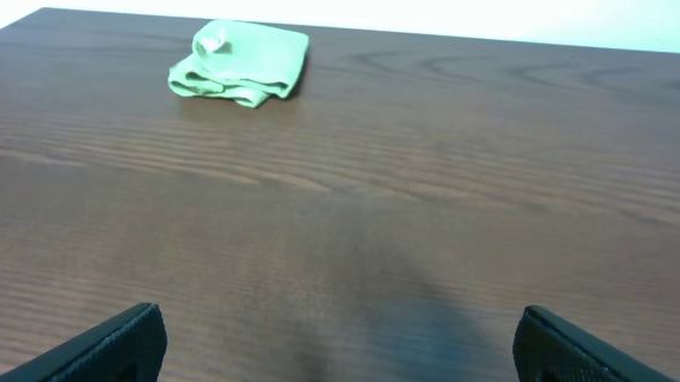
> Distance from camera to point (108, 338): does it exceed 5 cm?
yes
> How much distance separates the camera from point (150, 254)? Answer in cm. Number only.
27.3
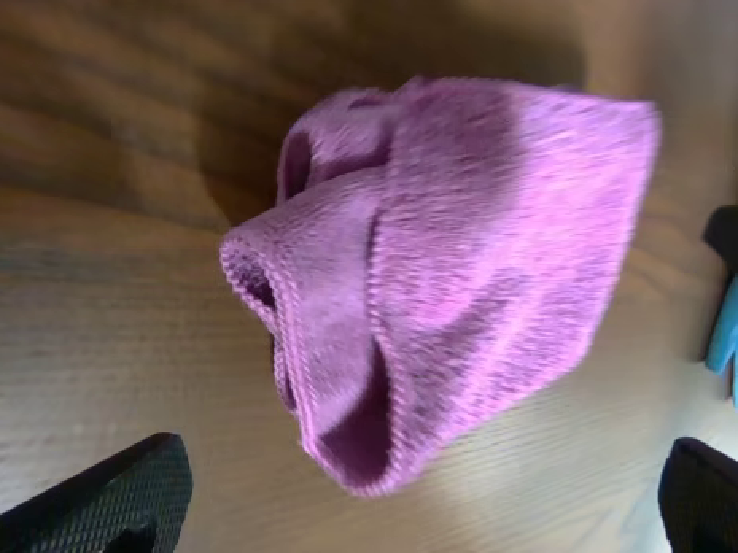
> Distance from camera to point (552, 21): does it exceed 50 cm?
no
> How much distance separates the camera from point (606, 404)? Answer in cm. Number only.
34.6
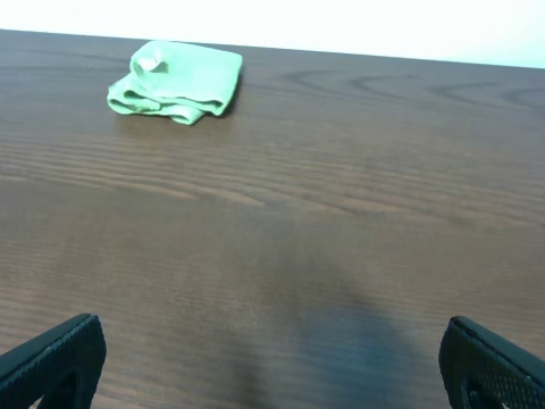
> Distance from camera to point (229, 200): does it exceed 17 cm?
yes
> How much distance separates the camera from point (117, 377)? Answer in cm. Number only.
21.7
